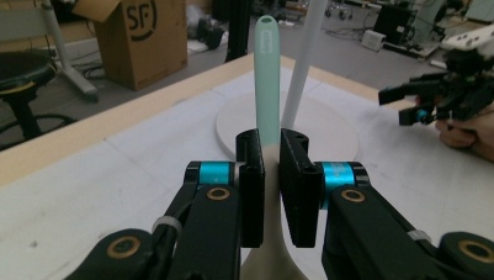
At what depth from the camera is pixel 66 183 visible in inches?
11.34

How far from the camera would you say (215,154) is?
34.9 centimetres

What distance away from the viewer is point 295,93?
1.168 ft

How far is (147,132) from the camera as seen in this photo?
370 millimetres

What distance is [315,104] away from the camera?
45.5 cm

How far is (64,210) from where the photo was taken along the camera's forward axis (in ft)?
0.857

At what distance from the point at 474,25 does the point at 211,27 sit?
147.23 inches

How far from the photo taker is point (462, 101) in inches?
13.45

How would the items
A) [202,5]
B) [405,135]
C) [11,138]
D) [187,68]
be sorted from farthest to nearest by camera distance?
[202,5] → [187,68] → [11,138] → [405,135]

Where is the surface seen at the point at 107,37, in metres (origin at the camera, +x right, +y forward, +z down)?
(-0.822, 1.558, -0.604)

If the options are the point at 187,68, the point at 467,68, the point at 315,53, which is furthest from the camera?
the point at 315,53

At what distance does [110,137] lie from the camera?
355 millimetres

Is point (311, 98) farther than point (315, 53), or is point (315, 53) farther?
point (315, 53)

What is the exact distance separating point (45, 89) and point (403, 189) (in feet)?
6.305

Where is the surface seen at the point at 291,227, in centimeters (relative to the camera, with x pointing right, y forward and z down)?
(1.4, 8.7, 2.8)

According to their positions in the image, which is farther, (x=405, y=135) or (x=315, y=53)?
(x=315, y=53)

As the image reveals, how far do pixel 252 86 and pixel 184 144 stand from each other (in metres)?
0.206

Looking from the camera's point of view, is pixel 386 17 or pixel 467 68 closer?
pixel 467 68

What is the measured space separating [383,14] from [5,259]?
3345 mm

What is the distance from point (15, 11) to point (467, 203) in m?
1.995

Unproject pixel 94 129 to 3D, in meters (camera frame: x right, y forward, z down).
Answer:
(-0.219, 0.379, -0.016)

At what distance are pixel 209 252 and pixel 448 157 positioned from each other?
18.13 inches

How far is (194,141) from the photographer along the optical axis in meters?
0.366
